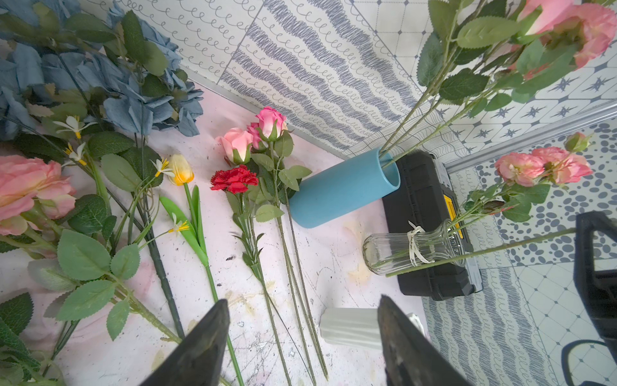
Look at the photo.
When shrinking the frame from the right edge only, which survives the crop longest, the red carnation or the white vase at column 348, row 326?
(1) the red carnation
(2) the white vase
(1) the red carnation
Would pulling the matte blue cylindrical vase at column 354, row 182 toward the red carnation mean dragging it to the right in the image?
(1) yes
(2) no
(2) no
